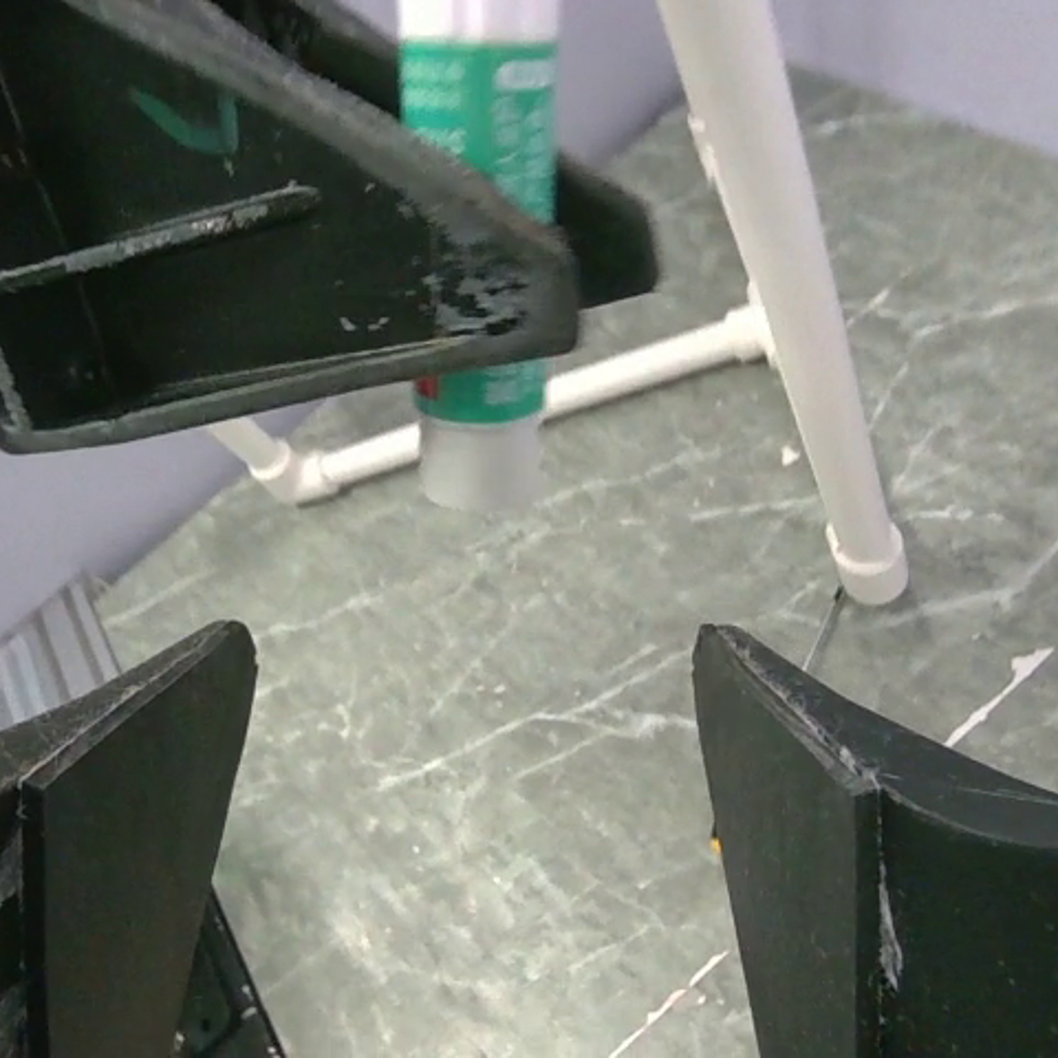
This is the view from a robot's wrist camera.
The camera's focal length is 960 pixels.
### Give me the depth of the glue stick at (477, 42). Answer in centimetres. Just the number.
11.1

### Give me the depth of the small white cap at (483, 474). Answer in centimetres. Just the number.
13.8

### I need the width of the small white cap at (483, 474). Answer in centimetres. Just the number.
1.8

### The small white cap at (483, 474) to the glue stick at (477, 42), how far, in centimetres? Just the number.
5.6

